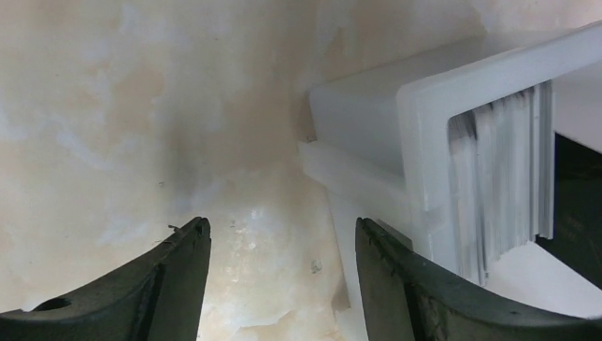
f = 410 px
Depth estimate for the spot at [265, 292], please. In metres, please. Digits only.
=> 0.184
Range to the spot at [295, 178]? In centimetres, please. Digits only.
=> 17.5
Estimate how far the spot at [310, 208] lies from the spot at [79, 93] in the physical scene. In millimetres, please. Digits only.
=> 103
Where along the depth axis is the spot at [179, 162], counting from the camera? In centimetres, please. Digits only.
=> 15.2
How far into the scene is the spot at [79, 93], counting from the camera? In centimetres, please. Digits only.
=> 13.2
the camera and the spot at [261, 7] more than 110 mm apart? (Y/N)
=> Y.
